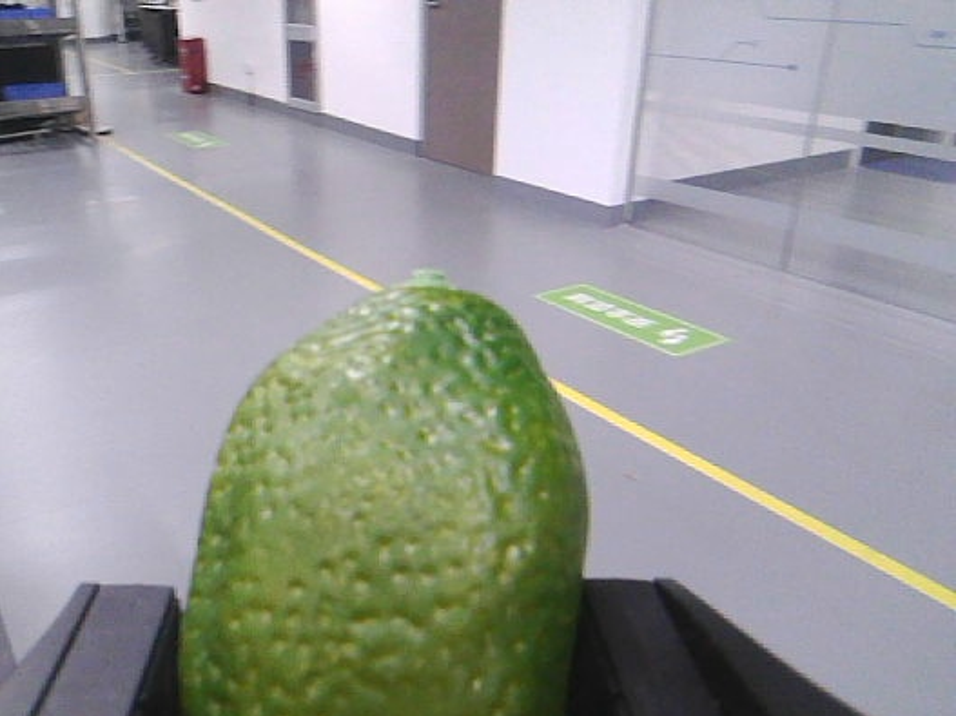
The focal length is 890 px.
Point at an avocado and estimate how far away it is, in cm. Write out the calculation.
Position in the image: (385, 546)
Edges: (196, 555), (579, 603)
Span in pixels = √((579 − 196)² + (603 − 555)²) = 386 px
Physical span ≈ 4.6 cm
Distance = focal length × physical span / span in pixels = 890 × 4.6 / 386 = 10.6 cm
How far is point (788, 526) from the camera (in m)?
2.183
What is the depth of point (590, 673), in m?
0.100
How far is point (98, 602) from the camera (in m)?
0.105
